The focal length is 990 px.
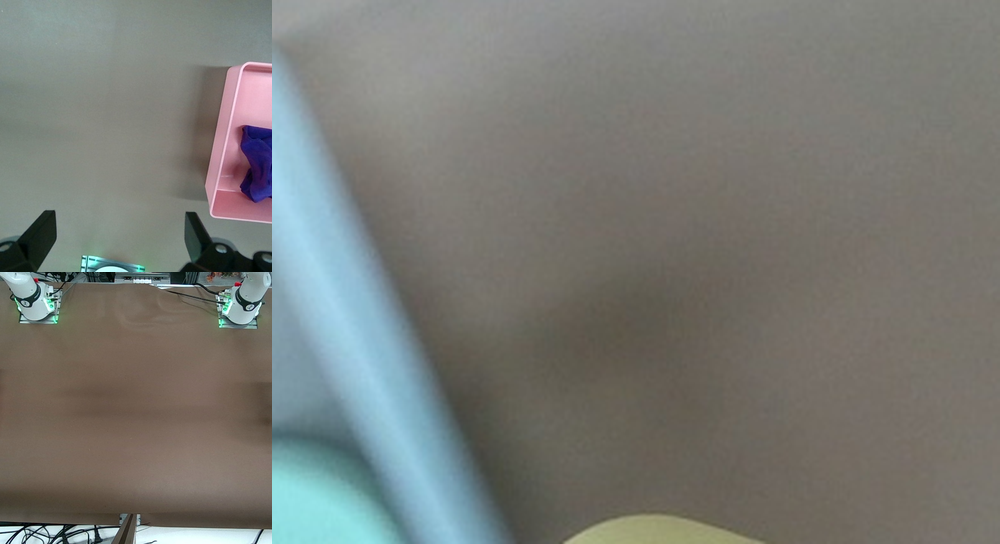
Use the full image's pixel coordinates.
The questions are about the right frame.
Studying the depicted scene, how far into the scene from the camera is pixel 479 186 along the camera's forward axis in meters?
0.373

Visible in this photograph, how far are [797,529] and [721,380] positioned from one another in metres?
0.081

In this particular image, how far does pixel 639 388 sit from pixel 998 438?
0.515 feet

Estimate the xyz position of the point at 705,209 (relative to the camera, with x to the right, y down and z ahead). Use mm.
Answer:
(26, -23, 386)

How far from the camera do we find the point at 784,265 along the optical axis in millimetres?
396

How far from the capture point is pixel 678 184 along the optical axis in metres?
0.383

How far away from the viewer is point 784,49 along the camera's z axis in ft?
1.226

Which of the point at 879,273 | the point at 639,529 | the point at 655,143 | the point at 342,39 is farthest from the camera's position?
the point at 879,273

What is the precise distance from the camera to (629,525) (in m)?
0.201

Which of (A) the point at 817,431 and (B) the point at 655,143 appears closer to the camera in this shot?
(B) the point at 655,143

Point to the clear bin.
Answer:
(344, 298)

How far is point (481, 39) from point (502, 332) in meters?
0.111

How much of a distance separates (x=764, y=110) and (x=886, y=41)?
5.0 centimetres

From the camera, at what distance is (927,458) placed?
0.428 m

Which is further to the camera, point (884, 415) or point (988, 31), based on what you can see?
point (884, 415)

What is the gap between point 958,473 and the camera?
432 millimetres

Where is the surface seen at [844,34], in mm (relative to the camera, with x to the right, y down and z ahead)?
(74, -85, 375)

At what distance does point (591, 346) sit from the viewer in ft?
1.300
